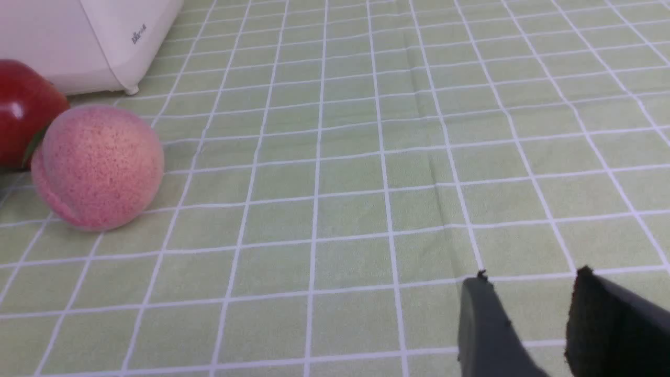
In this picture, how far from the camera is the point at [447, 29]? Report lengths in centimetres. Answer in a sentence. The camera sees the point at [447, 29] at a depth of 47.0 centimetres.
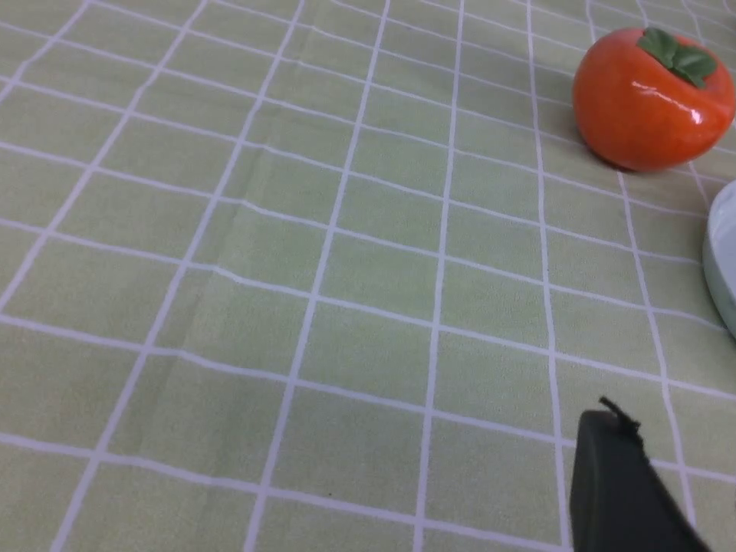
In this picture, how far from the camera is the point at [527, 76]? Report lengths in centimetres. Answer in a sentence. The camera sees the point at [527, 76] at a depth of 40.1 centimetres.
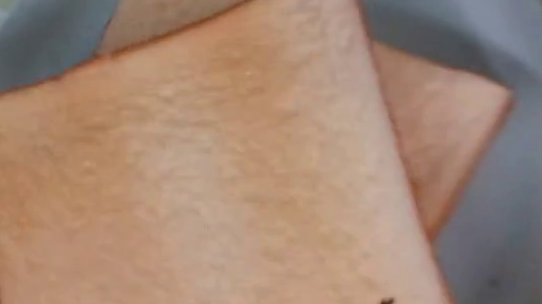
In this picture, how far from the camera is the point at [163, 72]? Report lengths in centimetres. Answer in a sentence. The camera sees the point at [163, 72] at a depth of 24.5 centimetres.
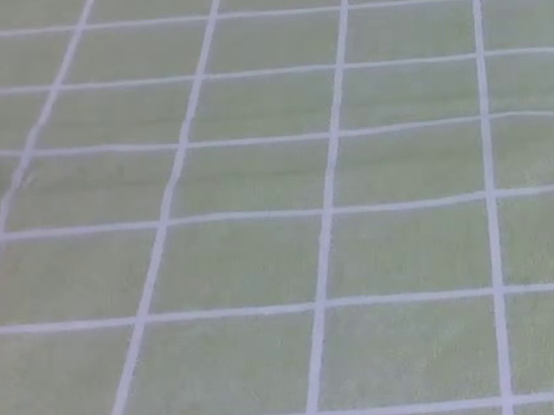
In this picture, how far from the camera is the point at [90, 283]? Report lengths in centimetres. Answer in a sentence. The camera sees the point at [90, 283] at a depth of 34.5 centimetres.
